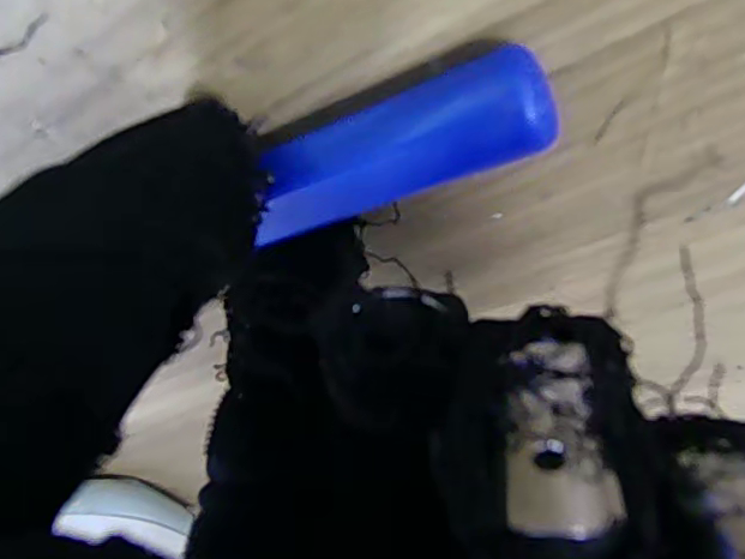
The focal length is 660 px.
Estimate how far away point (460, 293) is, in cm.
14.0
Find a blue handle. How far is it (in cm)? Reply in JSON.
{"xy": [466, 122], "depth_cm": 8.5}
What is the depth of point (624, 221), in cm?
11.9
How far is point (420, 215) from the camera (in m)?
0.117
